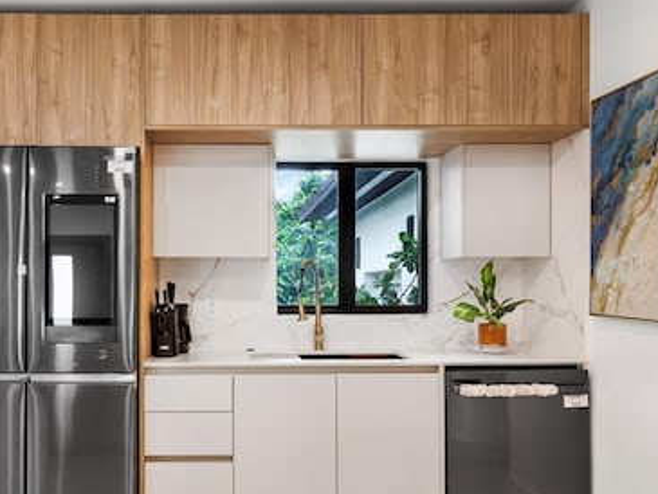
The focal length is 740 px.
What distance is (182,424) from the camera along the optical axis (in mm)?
3246

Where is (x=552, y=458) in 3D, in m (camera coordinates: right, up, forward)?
(0.99, -0.95, 3.39)

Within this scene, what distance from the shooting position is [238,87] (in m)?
3.36

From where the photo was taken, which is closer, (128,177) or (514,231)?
(128,177)

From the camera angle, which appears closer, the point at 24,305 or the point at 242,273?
the point at 24,305

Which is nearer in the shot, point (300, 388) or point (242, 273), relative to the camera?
point (300, 388)

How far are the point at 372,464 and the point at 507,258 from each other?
138 centimetres

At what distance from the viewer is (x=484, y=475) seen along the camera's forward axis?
336 centimetres

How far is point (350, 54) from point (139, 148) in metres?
1.04

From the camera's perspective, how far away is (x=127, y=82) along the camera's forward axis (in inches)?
130

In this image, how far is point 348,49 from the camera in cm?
342

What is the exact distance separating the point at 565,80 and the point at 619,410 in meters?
1.47

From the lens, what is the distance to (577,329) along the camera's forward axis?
352 centimetres

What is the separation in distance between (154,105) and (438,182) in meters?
1.62

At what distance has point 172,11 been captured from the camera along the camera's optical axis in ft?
11.3

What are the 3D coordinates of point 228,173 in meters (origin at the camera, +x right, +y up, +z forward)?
(-0.50, 0.36, 3.66)

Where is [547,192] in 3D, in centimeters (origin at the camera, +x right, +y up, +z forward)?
(106, 27, 382)

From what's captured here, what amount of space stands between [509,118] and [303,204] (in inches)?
47.2

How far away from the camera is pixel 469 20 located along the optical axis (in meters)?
3.48

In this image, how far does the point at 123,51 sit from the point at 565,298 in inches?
92.4

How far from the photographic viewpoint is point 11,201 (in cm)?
307
